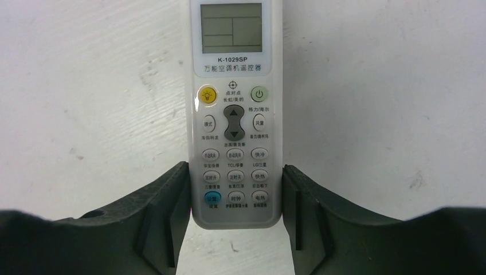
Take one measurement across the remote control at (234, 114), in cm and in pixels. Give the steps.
Actual span ≈ 4.7 cm
Edges: (186, 114), (281, 114)
Span in the image = 281 − 186 = 95 px
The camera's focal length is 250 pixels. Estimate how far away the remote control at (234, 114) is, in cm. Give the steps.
Distance = focal length × actual span ÷ span in the image = 250 × 4.7 ÷ 95 = 12.4 cm
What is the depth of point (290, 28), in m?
0.17
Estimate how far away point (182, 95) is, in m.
0.18
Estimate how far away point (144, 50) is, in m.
0.17
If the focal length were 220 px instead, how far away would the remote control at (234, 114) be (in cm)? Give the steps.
Distance = focal length × actual span ÷ span in the image = 220 × 4.7 ÷ 95 = 10.9 cm
